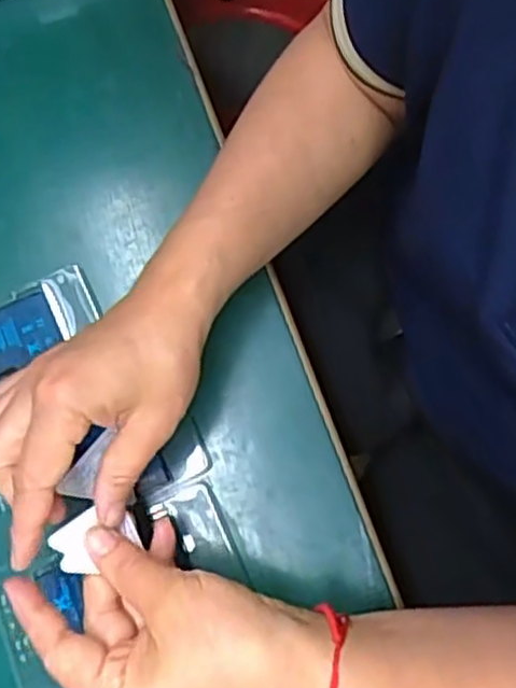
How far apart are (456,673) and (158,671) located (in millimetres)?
136

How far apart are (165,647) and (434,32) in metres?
0.284

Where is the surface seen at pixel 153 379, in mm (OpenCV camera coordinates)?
(-49, 16, 362)

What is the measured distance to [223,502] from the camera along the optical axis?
0.446 m

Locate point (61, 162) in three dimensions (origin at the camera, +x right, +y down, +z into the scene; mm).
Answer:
(-131, -122, 501)

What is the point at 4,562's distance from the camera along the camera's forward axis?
437 millimetres

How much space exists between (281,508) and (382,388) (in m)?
0.171

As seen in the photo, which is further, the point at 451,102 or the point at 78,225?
the point at 78,225

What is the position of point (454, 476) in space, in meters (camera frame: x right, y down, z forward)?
(0.153, 0.101, 0.602)

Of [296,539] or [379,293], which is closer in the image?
[296,539]

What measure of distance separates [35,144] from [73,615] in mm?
293

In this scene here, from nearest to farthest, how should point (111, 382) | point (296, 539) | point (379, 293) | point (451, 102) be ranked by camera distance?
point (451, 102) < point (111, 382) < point (296, 539) < point (379, 293)

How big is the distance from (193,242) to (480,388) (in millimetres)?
168

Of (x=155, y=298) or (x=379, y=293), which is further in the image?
(x=379, y=293)

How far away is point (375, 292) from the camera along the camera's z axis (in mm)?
525

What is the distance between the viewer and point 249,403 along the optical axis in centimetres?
45.4

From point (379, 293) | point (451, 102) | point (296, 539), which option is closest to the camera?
point (451, 102)

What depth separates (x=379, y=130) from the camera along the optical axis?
0.445 meters

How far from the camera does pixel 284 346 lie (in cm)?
45.7

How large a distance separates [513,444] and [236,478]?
15.5cm

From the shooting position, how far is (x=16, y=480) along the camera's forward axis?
360mm

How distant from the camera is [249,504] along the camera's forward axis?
1.465 feet

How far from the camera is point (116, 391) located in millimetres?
356
